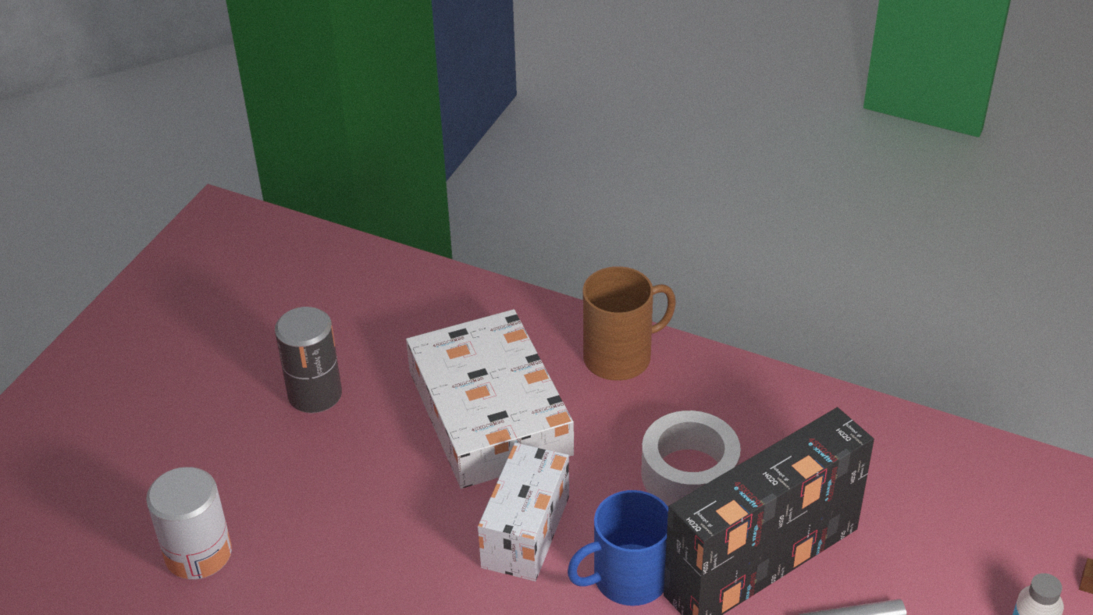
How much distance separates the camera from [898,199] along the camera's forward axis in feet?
11.46

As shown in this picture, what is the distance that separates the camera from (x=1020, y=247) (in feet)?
11.05

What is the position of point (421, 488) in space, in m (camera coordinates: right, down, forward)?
(-0.143, 0.209, 1.811)

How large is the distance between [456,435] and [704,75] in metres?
2.23

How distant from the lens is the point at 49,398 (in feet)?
6.32

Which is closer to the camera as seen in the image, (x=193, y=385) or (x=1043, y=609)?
(x=1043, y=609)

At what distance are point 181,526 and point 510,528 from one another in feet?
1.14

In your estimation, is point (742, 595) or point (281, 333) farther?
point (281, 333)

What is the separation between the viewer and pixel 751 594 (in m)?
1.69

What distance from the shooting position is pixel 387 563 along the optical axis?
1735mm

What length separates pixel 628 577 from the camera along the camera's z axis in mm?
1654

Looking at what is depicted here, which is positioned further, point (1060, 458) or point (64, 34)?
point (64, 34)

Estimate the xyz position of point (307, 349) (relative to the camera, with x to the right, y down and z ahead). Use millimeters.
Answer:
(-276, 48, 1821)

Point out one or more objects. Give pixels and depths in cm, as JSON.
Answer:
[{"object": "box", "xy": [487, 395], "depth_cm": 183.5}]

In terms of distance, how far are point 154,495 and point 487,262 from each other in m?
1.75

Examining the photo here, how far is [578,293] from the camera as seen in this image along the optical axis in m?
3.29

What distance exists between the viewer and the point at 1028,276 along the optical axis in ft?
10.84

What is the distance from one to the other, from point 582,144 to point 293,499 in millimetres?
1983
